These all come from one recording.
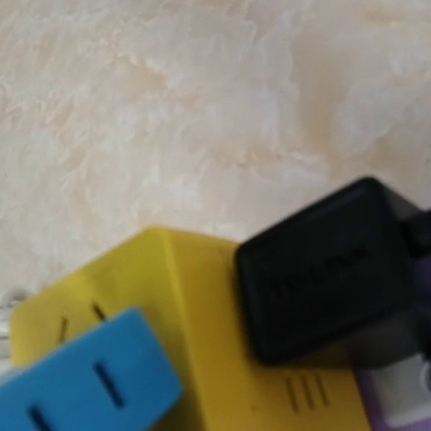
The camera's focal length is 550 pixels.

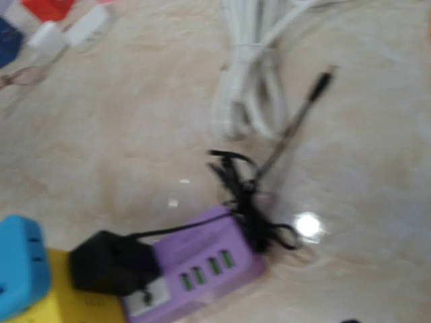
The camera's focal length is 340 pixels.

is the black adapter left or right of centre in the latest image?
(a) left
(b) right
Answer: a
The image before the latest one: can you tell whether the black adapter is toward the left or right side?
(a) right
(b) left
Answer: a
